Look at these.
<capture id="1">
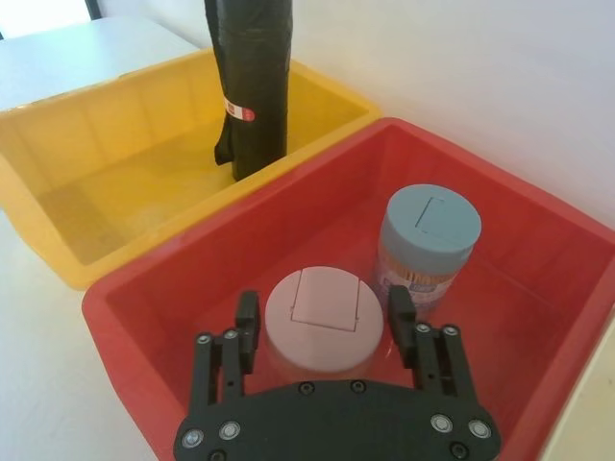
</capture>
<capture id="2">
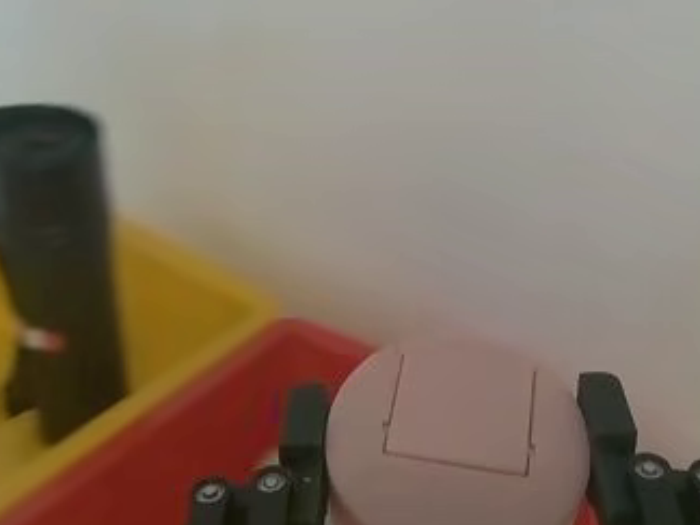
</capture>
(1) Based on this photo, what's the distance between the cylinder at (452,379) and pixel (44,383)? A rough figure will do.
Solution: 28 cm.
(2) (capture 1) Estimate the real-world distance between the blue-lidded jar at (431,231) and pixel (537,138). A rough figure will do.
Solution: 14 cm.
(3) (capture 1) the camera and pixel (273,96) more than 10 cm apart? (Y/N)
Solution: Y.
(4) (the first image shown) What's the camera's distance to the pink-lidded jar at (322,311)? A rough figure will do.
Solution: 16 cm.
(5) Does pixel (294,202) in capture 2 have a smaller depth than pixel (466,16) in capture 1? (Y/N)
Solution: N.
